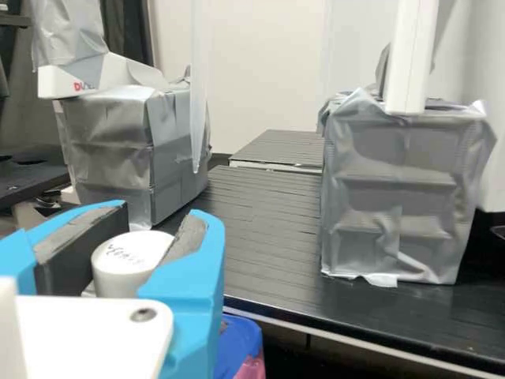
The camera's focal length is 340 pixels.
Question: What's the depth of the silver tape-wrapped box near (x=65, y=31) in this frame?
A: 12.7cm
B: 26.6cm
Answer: B

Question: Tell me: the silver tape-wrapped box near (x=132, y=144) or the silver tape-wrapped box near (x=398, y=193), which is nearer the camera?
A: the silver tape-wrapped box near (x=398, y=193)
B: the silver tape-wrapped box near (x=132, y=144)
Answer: A

